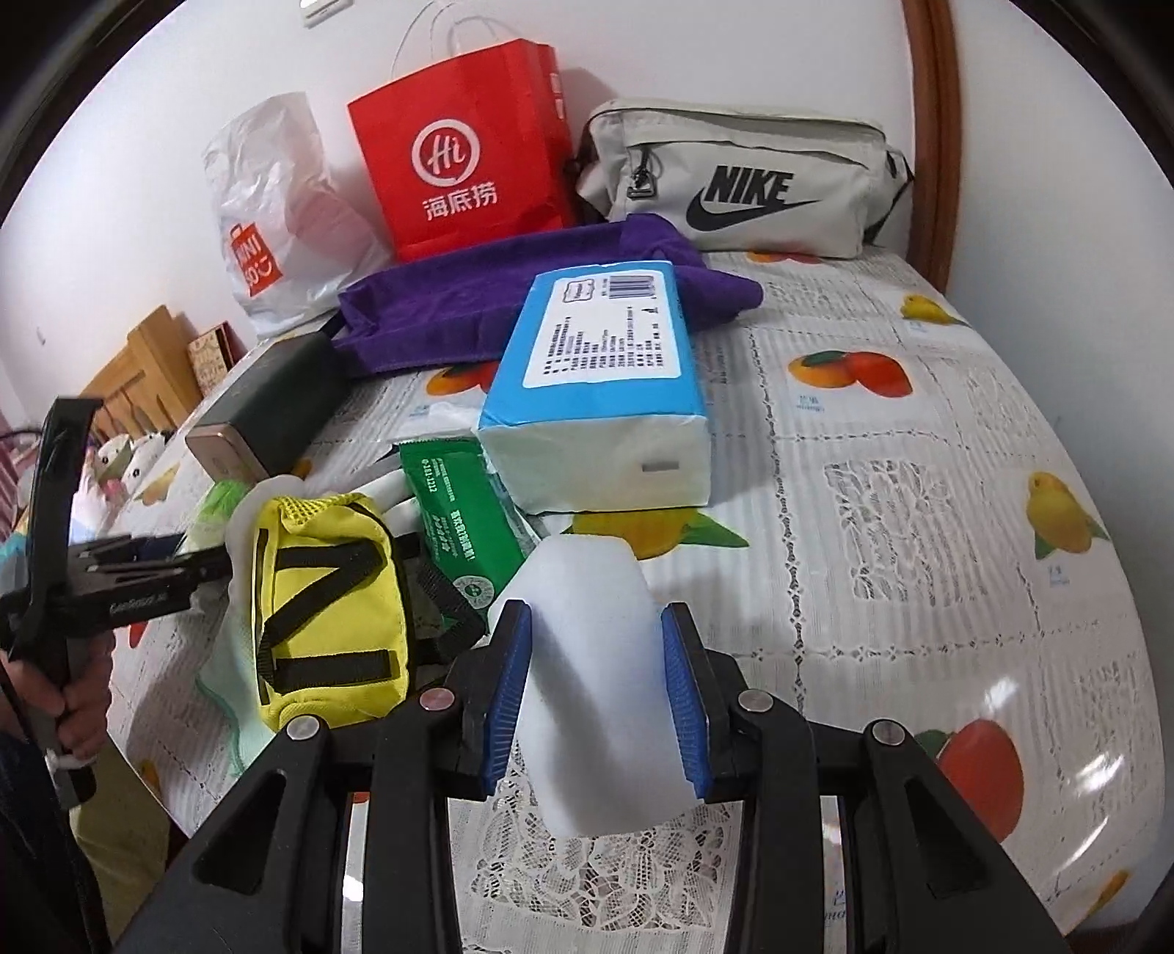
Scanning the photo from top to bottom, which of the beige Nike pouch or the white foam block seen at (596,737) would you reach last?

the white foam block

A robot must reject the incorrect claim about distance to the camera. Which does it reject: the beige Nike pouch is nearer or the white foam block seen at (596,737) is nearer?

the beige Nike pouch is nearer

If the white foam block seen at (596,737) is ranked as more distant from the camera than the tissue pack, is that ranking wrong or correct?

wrong

